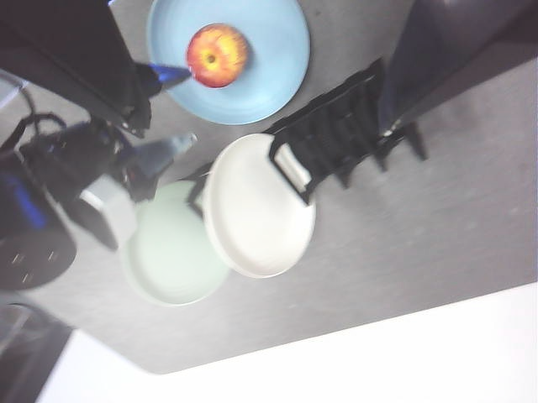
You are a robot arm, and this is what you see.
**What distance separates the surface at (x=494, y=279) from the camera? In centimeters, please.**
74.8

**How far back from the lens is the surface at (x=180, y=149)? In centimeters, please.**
43.8

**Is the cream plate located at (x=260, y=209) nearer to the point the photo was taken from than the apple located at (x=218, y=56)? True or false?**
false

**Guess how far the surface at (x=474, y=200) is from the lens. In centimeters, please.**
62.7

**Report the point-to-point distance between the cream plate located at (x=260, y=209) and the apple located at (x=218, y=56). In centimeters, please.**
22.2

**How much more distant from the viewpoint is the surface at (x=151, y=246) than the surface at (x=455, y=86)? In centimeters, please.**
51.6

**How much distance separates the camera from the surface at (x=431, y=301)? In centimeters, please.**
81.7

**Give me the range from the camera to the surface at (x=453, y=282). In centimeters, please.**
76.8

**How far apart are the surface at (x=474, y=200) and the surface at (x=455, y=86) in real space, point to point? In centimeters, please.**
61.2

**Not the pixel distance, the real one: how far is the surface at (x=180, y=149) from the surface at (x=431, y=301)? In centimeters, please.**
65.0

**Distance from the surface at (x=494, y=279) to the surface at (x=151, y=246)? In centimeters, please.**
64.9

